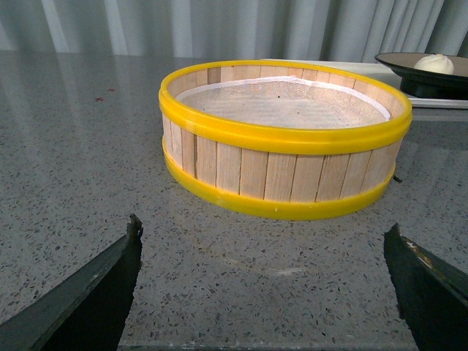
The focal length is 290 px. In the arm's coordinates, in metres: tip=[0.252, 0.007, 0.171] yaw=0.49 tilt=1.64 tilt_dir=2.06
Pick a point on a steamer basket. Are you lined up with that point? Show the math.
Steamer basket: at (251, 168)
Spot straight below the gripper: (250, 349)
Error right in the image ≈ 0.004 m
Error up in the image ≈ 0.090 m
Image right, in the arm's axes = (cos(yaw), sin(yaw)) = (cos(0.49), sin(0.49)) = (0.882, 0.471)
Image up, in the arm's axes = (-sin(yaw), cos(yaw)) = (-0.471, 0.882)
Move = error right × image right + error up × image up = 0.004 × (0.882, 0.471) + 0.090 × (-0.471, 0.882) = (-0.039, 0.081) m
Goal = tip + move = (0.252, 0.007) + (-0.039, 0.081) = (0.213, 0.088) m
Distance to move = √((-0.039)² + 0.081²) = 0.090 m
Lined up (within 0.02 m)? 0.090 ≥ 0.02, so no
